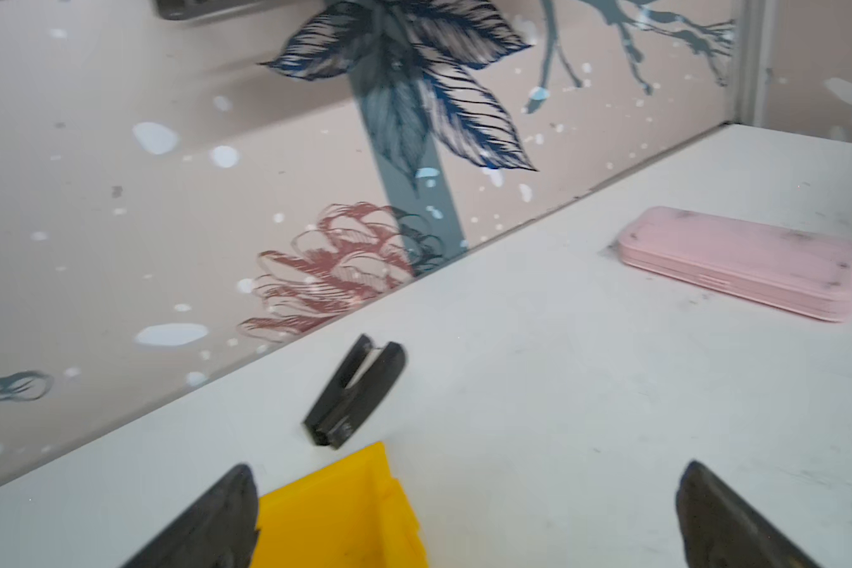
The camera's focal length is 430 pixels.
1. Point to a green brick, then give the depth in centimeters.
Green brick not visible
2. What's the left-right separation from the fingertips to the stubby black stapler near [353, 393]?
Left by 9.3 centimeters
